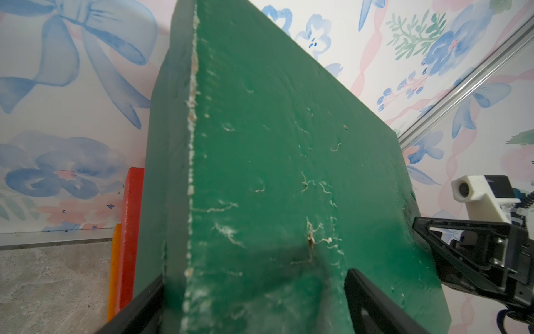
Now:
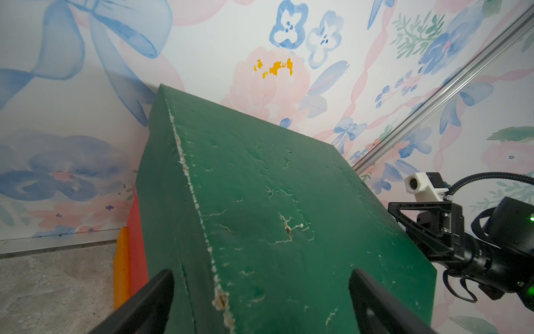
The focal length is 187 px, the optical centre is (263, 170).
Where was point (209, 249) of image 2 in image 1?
moved
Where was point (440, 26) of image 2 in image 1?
[441, 25]
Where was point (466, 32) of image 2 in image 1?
[475, 30]
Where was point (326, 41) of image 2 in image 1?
[315, 44]
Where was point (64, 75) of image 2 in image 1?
[62, 82]
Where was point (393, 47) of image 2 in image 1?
[391, 48]
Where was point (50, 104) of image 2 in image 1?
[51, 108]
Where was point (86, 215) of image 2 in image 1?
[89, 213]
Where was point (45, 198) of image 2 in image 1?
[51, 194]
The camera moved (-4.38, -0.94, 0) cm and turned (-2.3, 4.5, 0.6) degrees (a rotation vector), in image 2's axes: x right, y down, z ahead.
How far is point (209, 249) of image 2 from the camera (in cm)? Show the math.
Same point in image 1: it moved, so can't triangulate
Depth: about 10.0 cm
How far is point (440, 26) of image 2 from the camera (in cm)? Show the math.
Same point in image 1: (441, 25)
Lens distortion: small, but non-square pixels can throw off triangulation
Depth: about 38.8 cm
